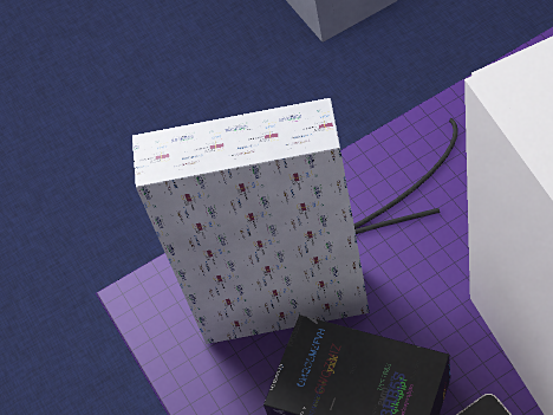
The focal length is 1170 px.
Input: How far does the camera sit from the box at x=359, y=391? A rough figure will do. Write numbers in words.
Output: one hundred nineteen centimetres
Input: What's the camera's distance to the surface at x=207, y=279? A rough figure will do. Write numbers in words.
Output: one hundred twenty centimetres
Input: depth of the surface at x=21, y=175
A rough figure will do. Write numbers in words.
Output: two hundred fifty-six centimetres
